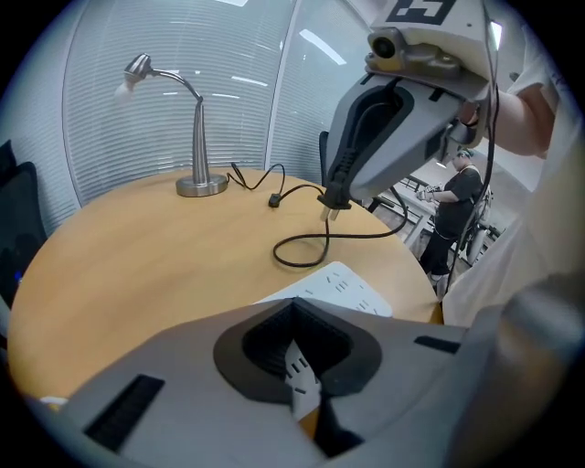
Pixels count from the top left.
Estimate the camera's range to the strip at pixel (352, 287). Use millimeters.
=> about 135 millimetres
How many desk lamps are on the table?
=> Just one.
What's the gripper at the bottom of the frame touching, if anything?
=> Its jaws are around one end of the white power strip.
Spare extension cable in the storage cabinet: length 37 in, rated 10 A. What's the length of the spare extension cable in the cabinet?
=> The spare extension cable is 37 in long.
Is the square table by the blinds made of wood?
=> The table looks like light wood, but it has a rounded edge and isn't square.
